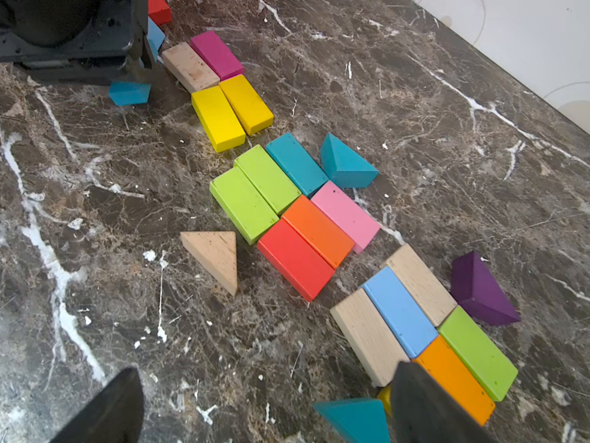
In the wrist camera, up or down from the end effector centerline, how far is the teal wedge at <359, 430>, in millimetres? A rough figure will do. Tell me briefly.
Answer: A correction of 124 millimeters down.
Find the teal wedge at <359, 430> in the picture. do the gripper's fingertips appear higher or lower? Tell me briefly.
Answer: In the picture, the gripper's fingertips appear higher than the teal wedge at <359, 430>.
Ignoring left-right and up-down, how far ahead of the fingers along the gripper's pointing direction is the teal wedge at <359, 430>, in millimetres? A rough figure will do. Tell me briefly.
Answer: 58 millimeters.
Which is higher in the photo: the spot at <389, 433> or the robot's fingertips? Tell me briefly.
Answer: In the photo, the robot's fingertips appear higher than the spot at <389, 433>.
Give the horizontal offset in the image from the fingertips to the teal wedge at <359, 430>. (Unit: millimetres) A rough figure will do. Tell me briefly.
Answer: For the teal wedge at <359, 430>: 55 millimeters right.
